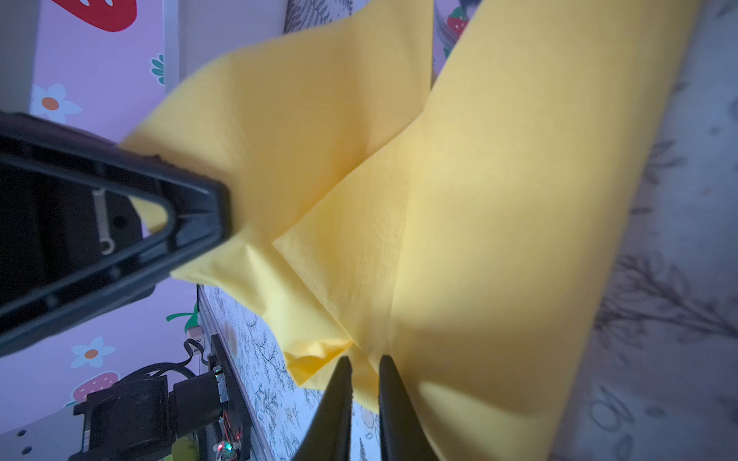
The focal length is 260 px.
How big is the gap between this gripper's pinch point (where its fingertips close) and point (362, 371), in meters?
0.005

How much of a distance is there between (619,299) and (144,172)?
119 mm

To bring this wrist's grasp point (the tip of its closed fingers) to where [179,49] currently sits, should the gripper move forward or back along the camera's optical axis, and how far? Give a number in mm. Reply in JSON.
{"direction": "forward", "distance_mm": 59}

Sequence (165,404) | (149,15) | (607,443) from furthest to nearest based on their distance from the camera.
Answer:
(149,15), (165,404), (607,443)

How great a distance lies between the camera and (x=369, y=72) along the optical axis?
0.088 meters

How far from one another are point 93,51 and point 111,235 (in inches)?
23.09

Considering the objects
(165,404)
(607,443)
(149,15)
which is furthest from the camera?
(149,15)

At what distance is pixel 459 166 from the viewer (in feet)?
0.242

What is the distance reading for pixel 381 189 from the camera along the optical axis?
8.7 cm

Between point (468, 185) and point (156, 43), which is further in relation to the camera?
point (156, 43)

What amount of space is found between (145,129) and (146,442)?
390 mm

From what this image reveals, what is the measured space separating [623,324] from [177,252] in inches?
4.40

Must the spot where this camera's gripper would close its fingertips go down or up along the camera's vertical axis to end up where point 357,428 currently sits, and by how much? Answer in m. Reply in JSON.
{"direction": "down", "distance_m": 0.055}

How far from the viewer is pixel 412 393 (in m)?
0.088

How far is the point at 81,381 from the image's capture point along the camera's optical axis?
0.515 metres

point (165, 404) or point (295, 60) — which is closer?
point (295, 60)

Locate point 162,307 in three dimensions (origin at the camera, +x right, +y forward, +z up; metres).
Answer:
(-0.455, 0.580, -0.173)

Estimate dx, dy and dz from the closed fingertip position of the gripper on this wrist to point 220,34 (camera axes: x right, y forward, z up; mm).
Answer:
(-91, 70, 164)

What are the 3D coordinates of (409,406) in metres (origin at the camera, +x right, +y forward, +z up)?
(0.012, 0.069, -0.046)

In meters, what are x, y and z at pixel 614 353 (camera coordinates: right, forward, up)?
(0.059, 0.061, -0.029)

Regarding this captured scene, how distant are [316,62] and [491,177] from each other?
0.200 feet

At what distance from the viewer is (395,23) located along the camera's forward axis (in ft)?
0.299

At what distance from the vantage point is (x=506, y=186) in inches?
2.58

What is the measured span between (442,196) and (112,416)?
430 millimetres

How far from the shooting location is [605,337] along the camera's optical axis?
62 mm

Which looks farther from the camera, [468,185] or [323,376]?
[323,376]

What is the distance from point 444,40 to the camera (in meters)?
0.084
